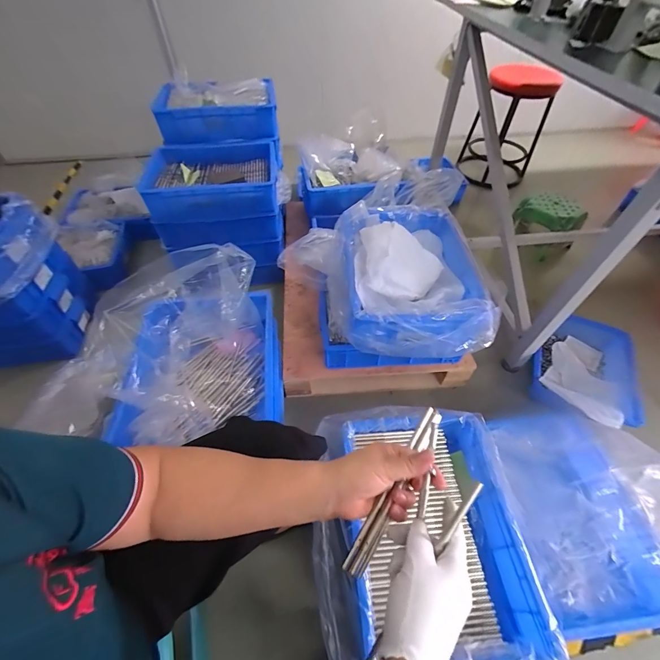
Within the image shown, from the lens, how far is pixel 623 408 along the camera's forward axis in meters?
0.845

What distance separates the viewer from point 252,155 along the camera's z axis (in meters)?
1.143

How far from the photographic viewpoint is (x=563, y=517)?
69.5 centimetres

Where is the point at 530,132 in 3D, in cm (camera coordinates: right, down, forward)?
(108.6, -107.0, 173.0)

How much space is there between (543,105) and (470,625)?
210.1cm

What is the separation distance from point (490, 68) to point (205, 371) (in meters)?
1.886

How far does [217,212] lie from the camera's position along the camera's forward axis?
1.023 m

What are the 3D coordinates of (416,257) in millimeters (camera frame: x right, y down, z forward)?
(220, -182, 808)

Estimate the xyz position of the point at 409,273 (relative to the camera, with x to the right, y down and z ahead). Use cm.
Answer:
(20.7, -14.7, 82.8)

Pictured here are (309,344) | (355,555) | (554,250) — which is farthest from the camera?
(554,250)

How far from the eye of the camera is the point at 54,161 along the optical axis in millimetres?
1965

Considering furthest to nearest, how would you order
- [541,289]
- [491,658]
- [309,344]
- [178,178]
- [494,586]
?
1. [541,289]
2. [178,178]
3. [309,344]
4. [494,586]
5. [491,658]

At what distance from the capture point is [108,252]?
1244mm

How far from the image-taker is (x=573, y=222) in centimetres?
123.7

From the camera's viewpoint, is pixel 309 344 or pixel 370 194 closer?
pixel 309 344

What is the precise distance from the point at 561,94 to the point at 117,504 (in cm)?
298.2

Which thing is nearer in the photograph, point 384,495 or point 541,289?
point 384,495

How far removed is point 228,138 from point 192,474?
45.10 inches

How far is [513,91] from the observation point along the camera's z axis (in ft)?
4.740

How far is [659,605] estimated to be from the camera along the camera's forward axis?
62.6 cm

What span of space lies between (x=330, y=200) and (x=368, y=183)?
148mm

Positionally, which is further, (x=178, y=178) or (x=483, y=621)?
(x=178, y=178)

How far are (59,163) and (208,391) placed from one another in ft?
7.301
